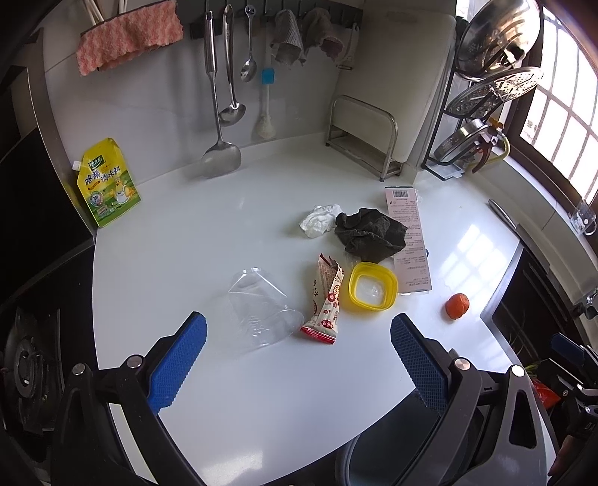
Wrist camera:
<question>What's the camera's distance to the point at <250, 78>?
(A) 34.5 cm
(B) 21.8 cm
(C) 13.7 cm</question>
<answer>(A) 34.5 cm</answer>
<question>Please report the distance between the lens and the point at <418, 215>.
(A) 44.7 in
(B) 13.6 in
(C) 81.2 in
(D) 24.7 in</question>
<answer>(B) 13.6 in</answer>
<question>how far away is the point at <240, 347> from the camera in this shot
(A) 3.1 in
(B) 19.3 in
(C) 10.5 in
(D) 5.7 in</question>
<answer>(C) 10.5 in</answer>
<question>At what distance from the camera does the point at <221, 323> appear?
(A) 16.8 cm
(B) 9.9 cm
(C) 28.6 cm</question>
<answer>(C) 28.6 cm</answer>
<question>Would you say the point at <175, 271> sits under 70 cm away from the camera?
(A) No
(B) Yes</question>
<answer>(B) Yes</answer>
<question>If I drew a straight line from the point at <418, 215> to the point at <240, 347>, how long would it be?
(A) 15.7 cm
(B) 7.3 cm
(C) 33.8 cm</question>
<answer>(C) 33.8 cm</answer>
